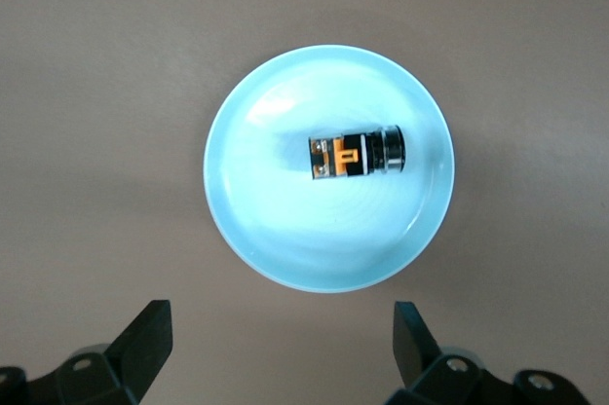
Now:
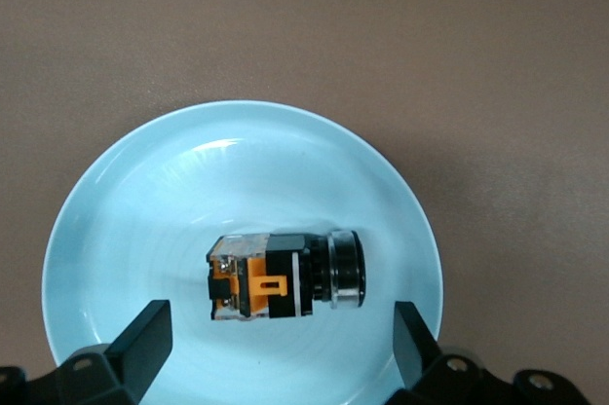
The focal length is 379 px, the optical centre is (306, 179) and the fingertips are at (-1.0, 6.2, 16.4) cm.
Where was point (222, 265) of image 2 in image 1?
[317, 145]
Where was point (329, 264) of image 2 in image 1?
[383, 144]
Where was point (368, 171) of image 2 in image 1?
[403, 87]
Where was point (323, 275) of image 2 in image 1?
[379, 150]
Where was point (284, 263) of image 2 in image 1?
[356, 142]
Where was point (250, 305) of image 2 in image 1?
[336, 169]
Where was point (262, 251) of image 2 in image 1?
[341, 136]
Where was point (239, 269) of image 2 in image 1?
[328, 147]
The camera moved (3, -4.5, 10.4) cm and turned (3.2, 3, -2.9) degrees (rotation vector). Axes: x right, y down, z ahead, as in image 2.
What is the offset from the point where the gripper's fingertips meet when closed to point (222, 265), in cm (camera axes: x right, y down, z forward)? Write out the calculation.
Match in image 1: (317, 145)
Lens distortion: small
Corrected for the turn = (317, 145) rotated by (-3.2, -3, 2.9) degrees = (298, 166)
Shift in y = 166 - 265 = -99 px
Pixels from centre = 166 - 179 = -13 px
Depth = (focal length × move down - pixels from centre × move ahead) / shift = (379 × (-4.5) - (-13) × 10.4) / (-99) = (-1705.5 - (-135.2)) / (-99) = -1570.3 / (-99) = 15.9 cm
Right of the camera = (x - centre x) × depth / focal length = (222 - 306) × 15.9 / 379 = -3.5 cm
Down from the camera = (y - centre y) × depth / focal length = (265 - 179) × 15.9 / 379 = 3.6 cm
Offset = (right, down, depth) - fingertips = (-3.5, 3.6, 15.9) - (-1.0, 6.2, 16.4) = (-2.5, -2.6, -0.5) cm
Between the fingers? no
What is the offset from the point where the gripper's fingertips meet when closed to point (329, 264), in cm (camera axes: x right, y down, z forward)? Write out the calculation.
Match in image 1: (383, 144)
Lens distortion: small
Corrected for the turn = (383, 144) rotated by (-3.2, -3, 2.9) degrees = (363, 169)
Shift in y = 169 - 264 = -95 px
Pixels from centre = 169 - 179 = -10 px
Depth = (focal length × move down - pixels from centre × move ahead) / shift = (379 × (-4.5) - (-10) × 10.4) / (-95) = (-1705.5 - (-104)) / (-95) = -1601.5 / (-95) = 16.9 cm
Right of the camera = (x - centre x) × depth / focal length = (329 - 306) × 16.9 / 379 = 1.0 cm
Down from the camera = (y - centre y) × depth / focal length = (264 - 179) × 16.9 / 379 = 3.8 cm
Offset = (right, down, depth) - fingertips = (1.0, 3.8, 16.9) - (-1.0, 6.2, 16.4) = (2.0, -2.4, 0.5) cm
Between the fingers? no
